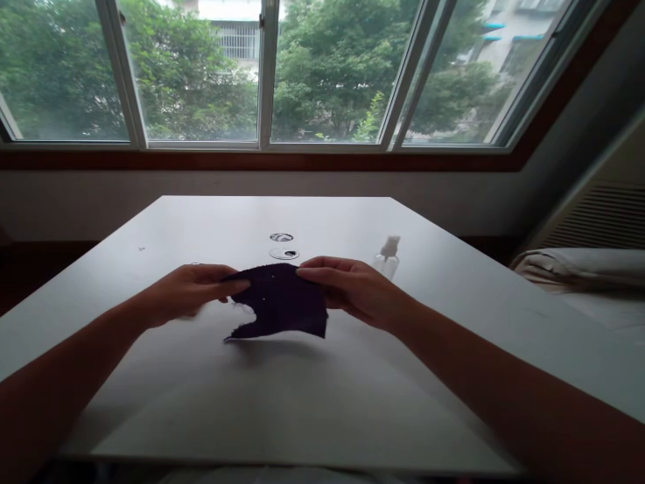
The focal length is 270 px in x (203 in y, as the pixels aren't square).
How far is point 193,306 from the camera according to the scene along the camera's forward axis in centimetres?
27.6

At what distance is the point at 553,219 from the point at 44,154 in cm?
326.8

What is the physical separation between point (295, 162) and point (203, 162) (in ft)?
2.08

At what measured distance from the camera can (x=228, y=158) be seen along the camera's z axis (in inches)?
69.01

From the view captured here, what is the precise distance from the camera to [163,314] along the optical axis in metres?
0.26

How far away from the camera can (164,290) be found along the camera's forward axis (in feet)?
0.86

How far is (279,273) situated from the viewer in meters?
0.31

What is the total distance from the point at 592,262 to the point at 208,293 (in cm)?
175.5

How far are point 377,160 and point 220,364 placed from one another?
6.427 ft

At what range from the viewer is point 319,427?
0.898 feet

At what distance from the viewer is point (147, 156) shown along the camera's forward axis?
1514 millimetres

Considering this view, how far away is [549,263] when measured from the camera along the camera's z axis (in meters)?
1.49

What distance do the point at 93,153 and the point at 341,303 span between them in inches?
78.05

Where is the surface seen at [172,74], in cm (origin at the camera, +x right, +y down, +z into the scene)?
(-321.3, -486.3, 545.5)

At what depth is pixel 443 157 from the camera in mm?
1953

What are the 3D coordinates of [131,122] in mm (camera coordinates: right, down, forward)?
(-989, -843, 1254)

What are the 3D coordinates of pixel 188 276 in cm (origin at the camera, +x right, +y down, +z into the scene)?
(-15.1, 5.2, 28.5)
